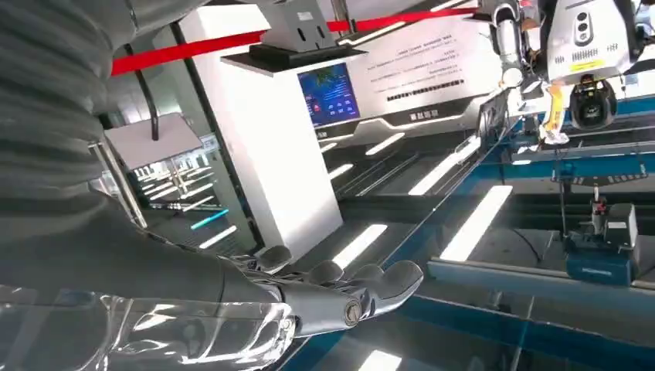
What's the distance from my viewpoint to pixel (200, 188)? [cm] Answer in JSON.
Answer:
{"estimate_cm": 372.4}
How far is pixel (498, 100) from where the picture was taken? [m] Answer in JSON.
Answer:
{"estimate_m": 4.613}
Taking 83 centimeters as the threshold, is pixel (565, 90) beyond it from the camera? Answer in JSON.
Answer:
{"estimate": true}
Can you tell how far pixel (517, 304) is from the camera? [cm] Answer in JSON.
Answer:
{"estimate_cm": 205.9}
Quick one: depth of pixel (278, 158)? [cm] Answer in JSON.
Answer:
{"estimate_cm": 338.8}
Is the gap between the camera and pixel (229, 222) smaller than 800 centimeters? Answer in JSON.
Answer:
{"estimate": true}
